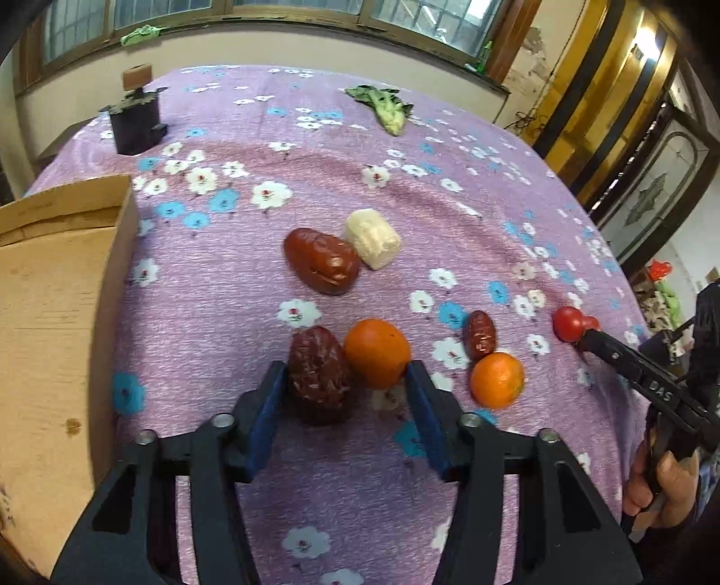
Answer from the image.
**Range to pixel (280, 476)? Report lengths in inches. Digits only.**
3.9

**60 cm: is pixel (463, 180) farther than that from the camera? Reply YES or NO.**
NO

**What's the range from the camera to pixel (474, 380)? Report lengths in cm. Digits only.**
13.4

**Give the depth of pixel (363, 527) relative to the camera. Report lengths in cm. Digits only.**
9.1

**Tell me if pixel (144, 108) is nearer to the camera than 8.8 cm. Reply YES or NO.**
NO

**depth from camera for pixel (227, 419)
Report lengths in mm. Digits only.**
72

